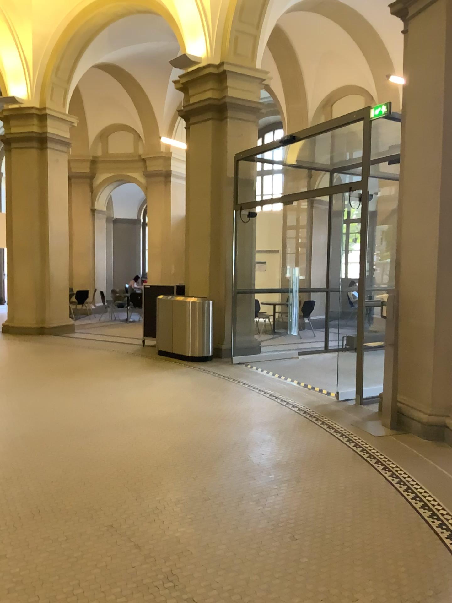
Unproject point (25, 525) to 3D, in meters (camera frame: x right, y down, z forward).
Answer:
(-1.16, 1.34, 2.93)

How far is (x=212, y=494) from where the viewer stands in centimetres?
333

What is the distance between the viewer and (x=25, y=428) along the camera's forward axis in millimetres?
4523

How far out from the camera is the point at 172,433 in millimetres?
4488

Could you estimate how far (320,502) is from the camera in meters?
3.27

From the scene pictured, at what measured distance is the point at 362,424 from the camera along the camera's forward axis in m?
4.84

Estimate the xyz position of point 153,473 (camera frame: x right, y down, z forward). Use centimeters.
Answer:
(-52, 130, 365)

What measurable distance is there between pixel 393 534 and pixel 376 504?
36 centimetres

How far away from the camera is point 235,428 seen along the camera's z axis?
465 centimetres

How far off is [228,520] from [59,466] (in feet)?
4.81

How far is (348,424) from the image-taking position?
15.8 feet

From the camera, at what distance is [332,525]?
298 centimetres

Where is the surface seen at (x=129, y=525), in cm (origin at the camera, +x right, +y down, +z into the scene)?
(-56, 135, 294)

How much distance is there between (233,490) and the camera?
3.41 m
